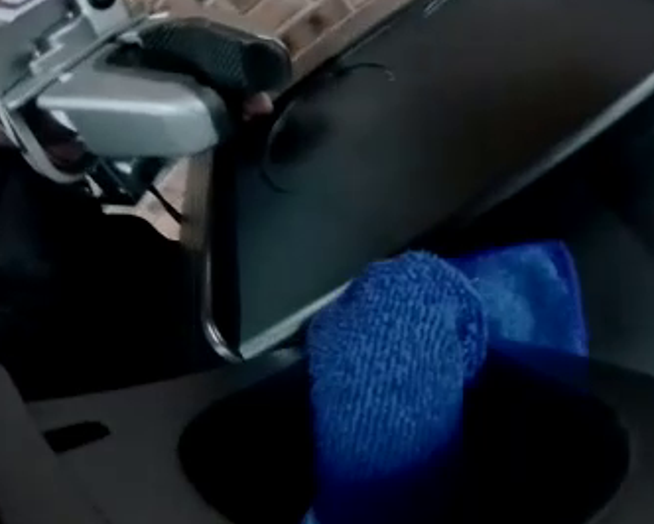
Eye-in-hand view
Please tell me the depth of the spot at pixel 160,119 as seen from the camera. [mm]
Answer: Close to 92 millimeters.
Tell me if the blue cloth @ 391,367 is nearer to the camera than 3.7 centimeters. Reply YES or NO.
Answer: NO.
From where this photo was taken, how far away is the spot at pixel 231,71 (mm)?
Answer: That's 127 millimeters.
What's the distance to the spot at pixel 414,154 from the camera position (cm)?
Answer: Somewhere near 10.1 centimeters.
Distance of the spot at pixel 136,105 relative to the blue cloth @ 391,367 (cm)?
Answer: Looks like 11.6 centimeters.
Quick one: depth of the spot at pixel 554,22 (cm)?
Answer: Roughly 7.2 centimeters from the viewpoint.
